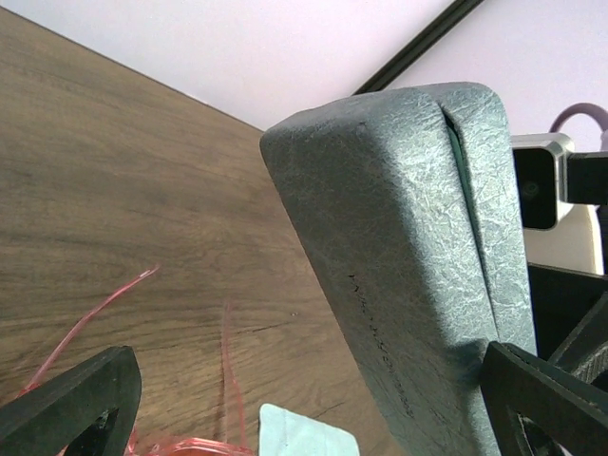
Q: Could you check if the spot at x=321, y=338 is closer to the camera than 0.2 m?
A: No.
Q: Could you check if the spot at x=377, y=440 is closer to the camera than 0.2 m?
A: No.
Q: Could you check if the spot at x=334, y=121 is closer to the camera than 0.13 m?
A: Yes.
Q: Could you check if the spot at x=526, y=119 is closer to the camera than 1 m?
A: Yes.
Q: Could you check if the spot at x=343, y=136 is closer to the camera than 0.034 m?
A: No.
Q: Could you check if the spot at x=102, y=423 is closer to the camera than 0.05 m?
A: No.
